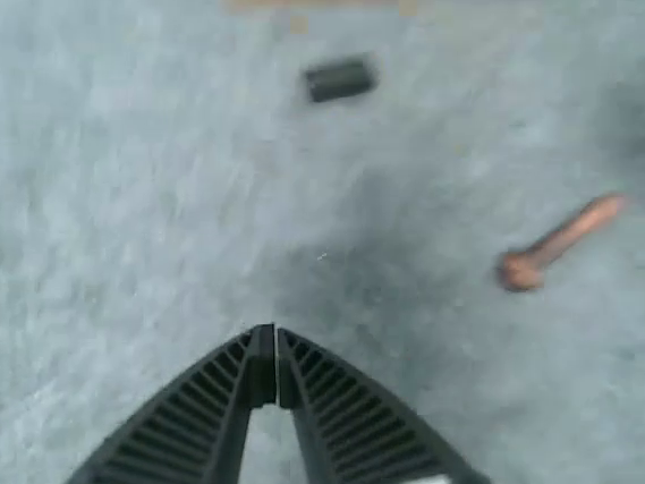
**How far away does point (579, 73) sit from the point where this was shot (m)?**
Roughly 0.286 m.

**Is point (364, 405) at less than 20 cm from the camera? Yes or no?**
Yes.

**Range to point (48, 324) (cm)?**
Roughly 21.9 cm.

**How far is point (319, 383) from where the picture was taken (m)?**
Roughly 0.107 m.

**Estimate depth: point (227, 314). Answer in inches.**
Roughly 8.9 in.

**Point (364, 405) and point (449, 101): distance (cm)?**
Roughly 21.2 cm.

